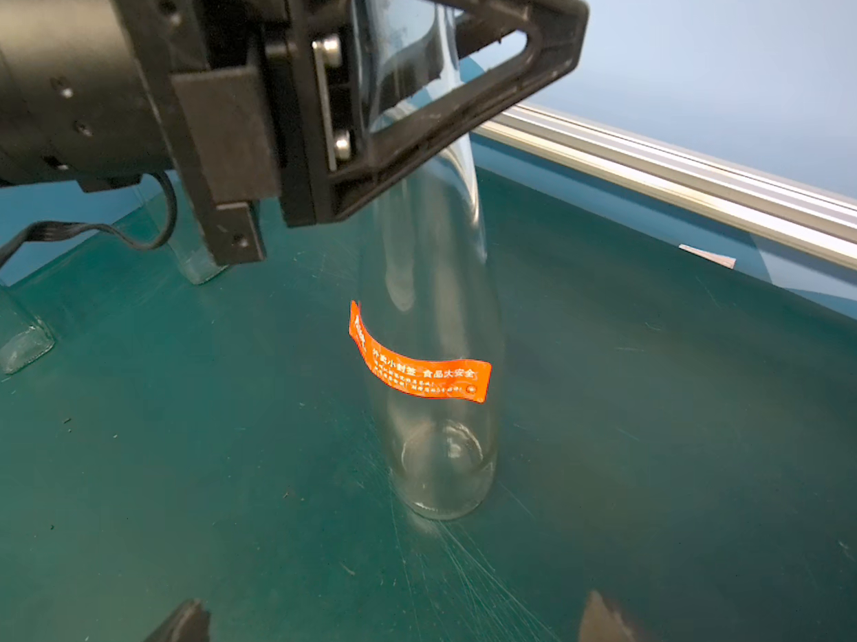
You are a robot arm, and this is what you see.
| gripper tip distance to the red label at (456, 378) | 14.7 centimeters |
